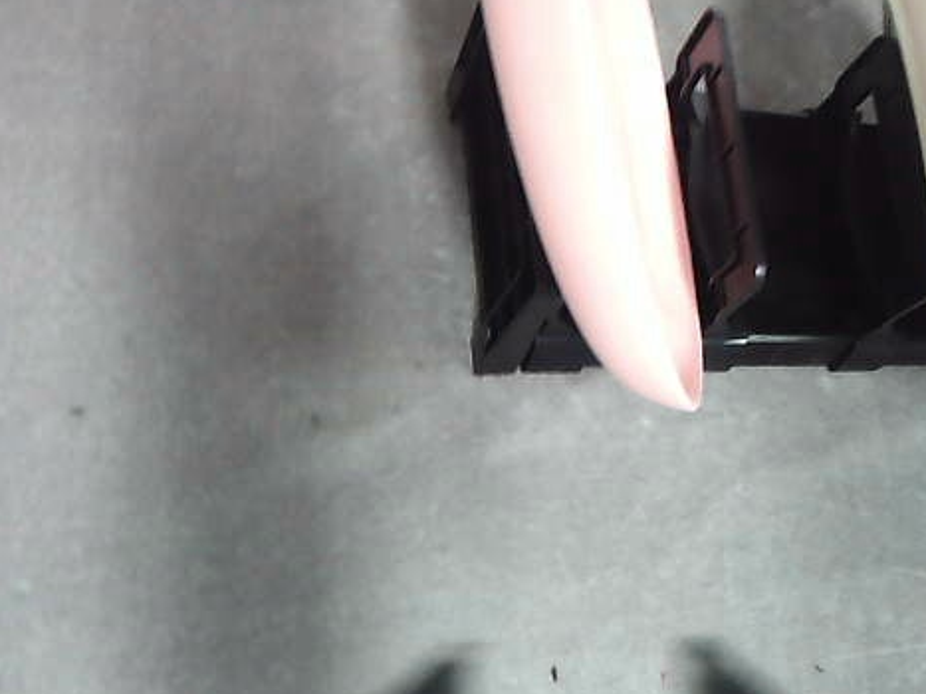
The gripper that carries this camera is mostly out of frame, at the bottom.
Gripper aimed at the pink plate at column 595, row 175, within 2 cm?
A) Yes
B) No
B
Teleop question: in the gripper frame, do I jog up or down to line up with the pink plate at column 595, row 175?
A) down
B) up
B
